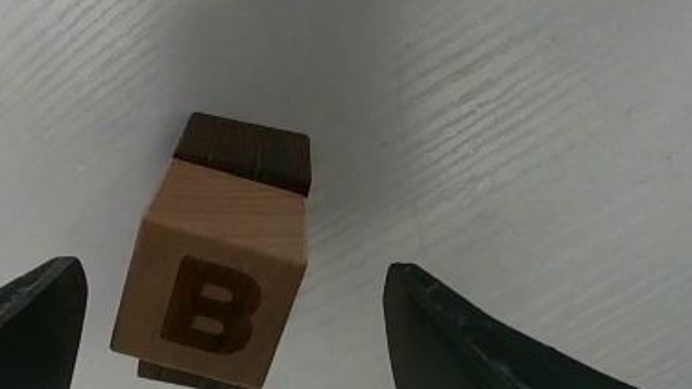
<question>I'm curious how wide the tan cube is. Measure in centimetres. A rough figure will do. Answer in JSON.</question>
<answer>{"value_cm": 3}</answer>
